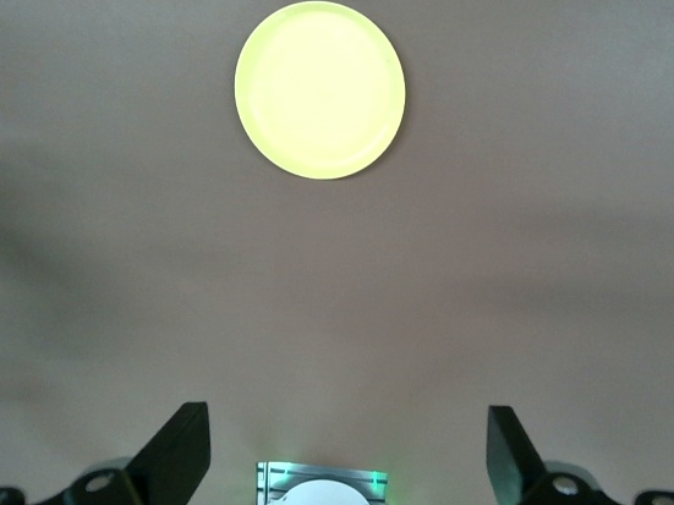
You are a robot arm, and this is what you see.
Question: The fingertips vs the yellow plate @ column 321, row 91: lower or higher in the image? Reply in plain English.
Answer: The fingertips are lower in the image.

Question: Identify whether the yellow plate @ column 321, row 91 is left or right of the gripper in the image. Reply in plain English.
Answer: Compared with the jaws, the yellow plate @ column 321, row 91 is off to the left.

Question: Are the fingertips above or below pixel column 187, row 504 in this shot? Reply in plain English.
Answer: In the shot, the fingertips are above pixel column 187, row 504.

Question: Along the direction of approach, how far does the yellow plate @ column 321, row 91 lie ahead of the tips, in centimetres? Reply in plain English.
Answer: Along the tool axis, the yellow plate @ column 321, row 91 sits beyond the tool tip by 38.3 centimetres.

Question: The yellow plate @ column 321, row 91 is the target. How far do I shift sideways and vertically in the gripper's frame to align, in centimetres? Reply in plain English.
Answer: The in-plane displacement from the gripper axis to the yellow plate @ column 321, row 91 amounts to 5.6 centimetres left and 18.7 centimetres up.

